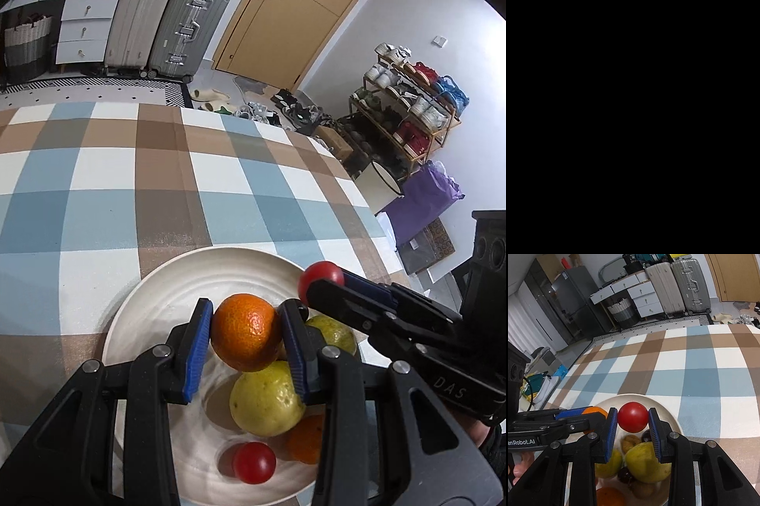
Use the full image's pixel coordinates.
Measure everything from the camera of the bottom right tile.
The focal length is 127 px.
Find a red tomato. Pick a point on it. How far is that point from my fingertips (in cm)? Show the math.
Where the fingertips would meet: pixel (633, 415), depth ≈ 12.9 cm
Red tomato: pixel (633, 419), depth ≈ 11.7 cm
Ahead = object depth - fingertip depth = 11.7 - 12.9 = -1.2 cm
Right of the fingertips ≈ -0.1 cm
Down from the fingertips ≈ 0.1 cm
Straight-line distance = sqrt(ahead^2 + right^2 + down^2) = sqrt((-1.2)^2 + (-0.1)^2 + 0.1^2) = 1.2 cm
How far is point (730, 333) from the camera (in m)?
0.24
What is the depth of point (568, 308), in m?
1.93
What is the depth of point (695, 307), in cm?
141.7
